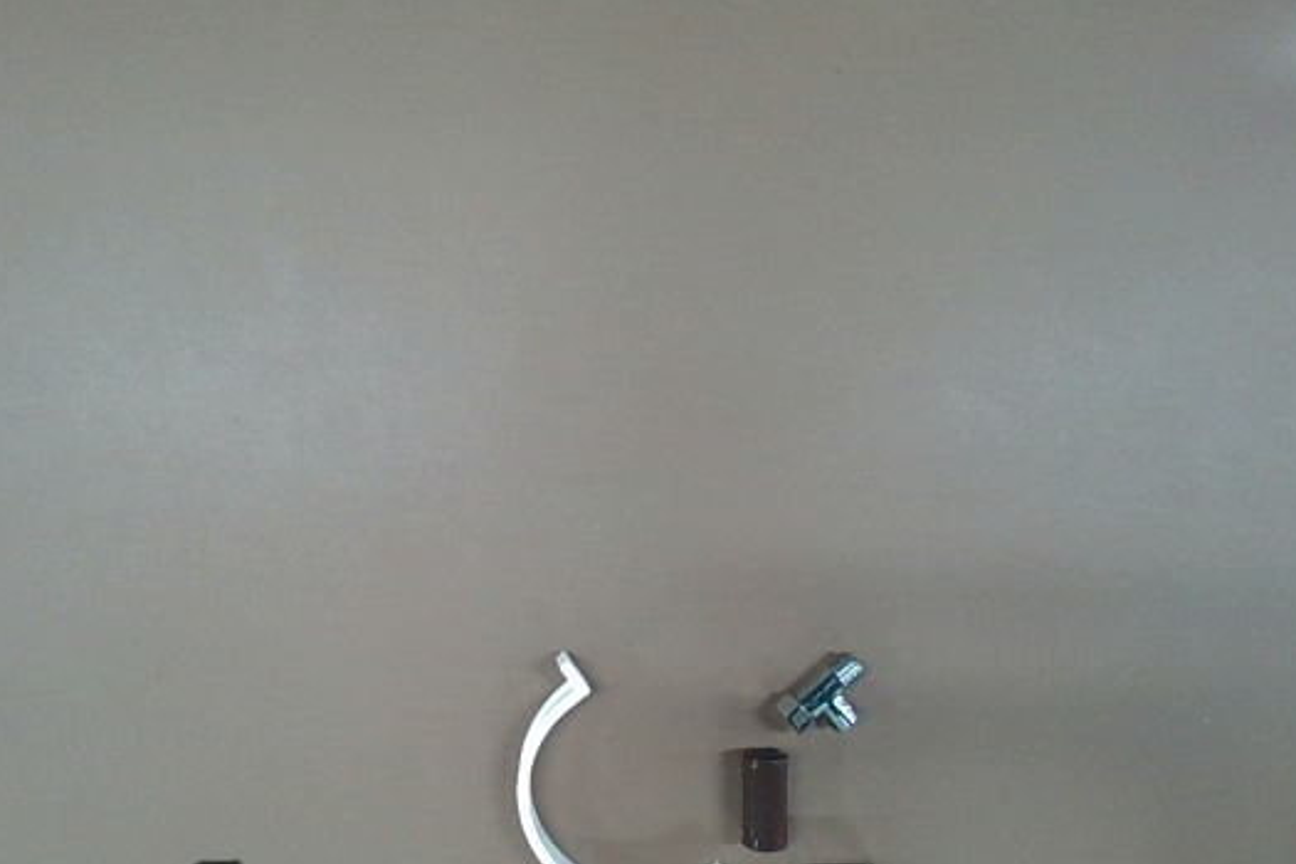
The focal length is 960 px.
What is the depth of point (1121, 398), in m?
0.612
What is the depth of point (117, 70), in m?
0.575
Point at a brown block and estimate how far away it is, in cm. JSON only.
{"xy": [766, 798], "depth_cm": 60.6}
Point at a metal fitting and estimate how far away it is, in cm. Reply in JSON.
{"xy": [820, 699], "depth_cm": 60.5}
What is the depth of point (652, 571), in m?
0.613
